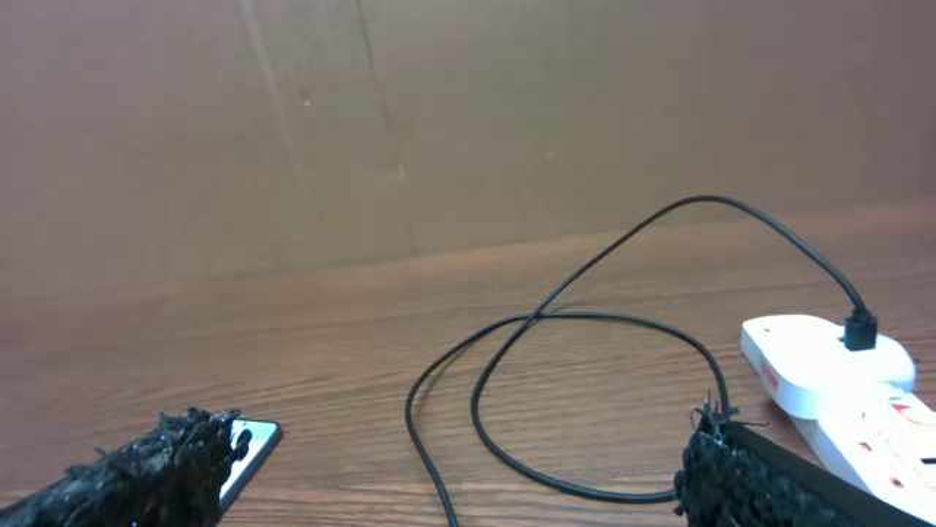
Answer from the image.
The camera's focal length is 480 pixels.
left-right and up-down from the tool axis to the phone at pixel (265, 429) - Left 0.161 metres, then down 0.209 metres.
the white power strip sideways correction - Right 0.210 metres.
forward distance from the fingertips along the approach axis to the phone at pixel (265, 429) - 0.216 metres.
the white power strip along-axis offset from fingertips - 0.139 metres.
